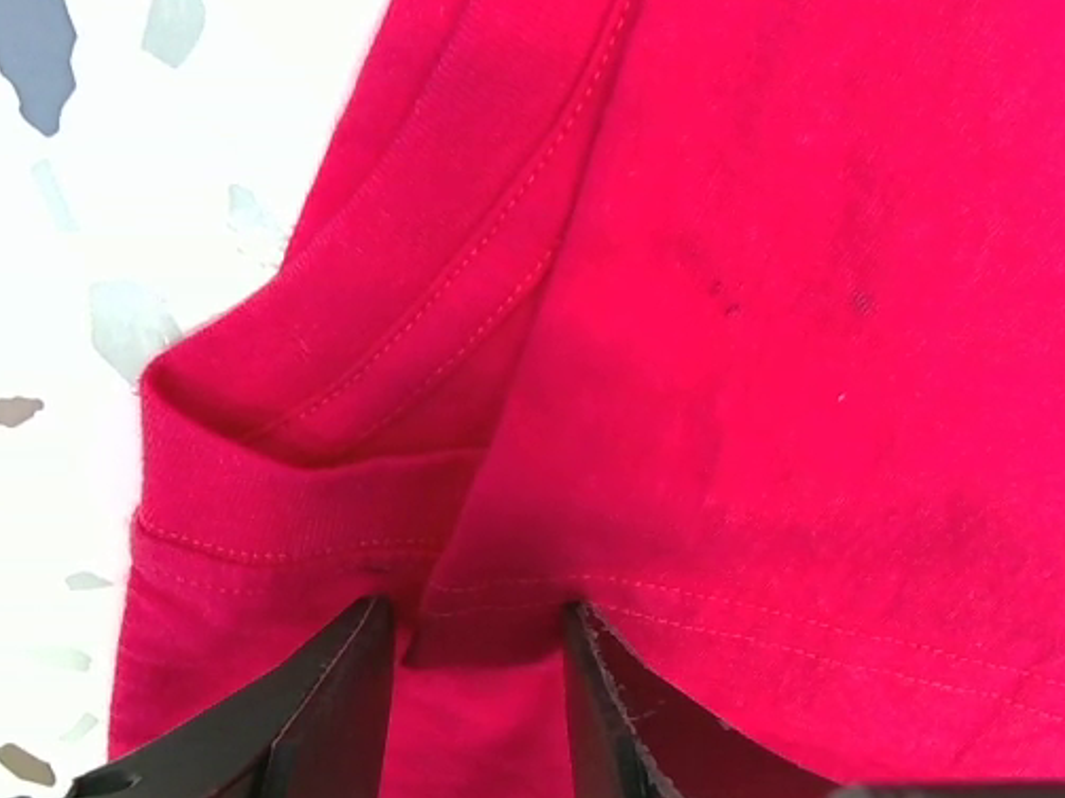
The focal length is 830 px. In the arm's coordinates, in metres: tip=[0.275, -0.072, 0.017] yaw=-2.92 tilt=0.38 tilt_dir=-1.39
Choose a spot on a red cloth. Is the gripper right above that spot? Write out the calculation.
Red cloth: pixel (727, 303)
Where the gripper would land: (476, 608)
Error right in the picture: about 0.039 m
Error up in the picture: about 0.056 m
Picture right, in the arm's axes = (cos(yaw), sin(yaw)) = (cos(-2.92), sin(-2.92)) = (-0.976, -0.220)
Picture up, in the arm's axes = (-sin(yaw), cos(yaw)) = (0.220, -0.976)
Move = error right * picture right + error up * picture up = 0.039 * (-0.976, -0.220) + 0.056 * (0.220, -0.976) = (-0.026, -0.063) m
New position = tip + move = (0.275, -0.072) + (-0.026, -0.063) = (0.249, -0.135) m
Length of the move = sqrt((-0.026)^2 + (-0.063)^2) = 0.068 m
Lined up (within 0.02 m)? 0.068 >= 0.02, so no
